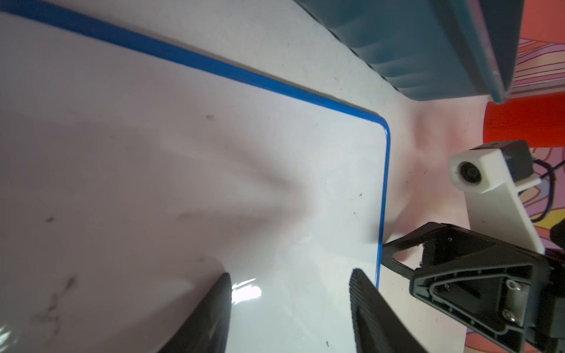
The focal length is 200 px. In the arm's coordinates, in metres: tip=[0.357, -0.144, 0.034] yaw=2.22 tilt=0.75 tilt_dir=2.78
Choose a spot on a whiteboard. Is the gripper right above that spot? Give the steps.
Whiteboard: pixel (175, 173)
Where the gripper would land: (258, 265)
Offset right in the image: about -0.040 m
Offset up in the image: about 0.052 m
Image right, in the arm's axes = (cos(yaw), sin(yaw)) = (cos(2.22), sin(2.22)) = (-0.605, 0.797)
Image up, in the arm's axes = (-sin(yaw), cos(yaw)) = (-0.797, -0.605)
Move = offset right * image right + offset up * image up = -0.040 * (-0.605, 0.797) + 0.052 * (-0.797, -0.605) = (-0.017, -0.063) m
Goal = tip + move = (0.357, -0.144) + (-0.017, -0.063) = (0.340, -0.207) m
Distance to move = sqrt((-0.017)^2 + (-0.063)^2) = 0.065 m
Lined up (within 0.02 m)? 0.065 >= 0.02, so no
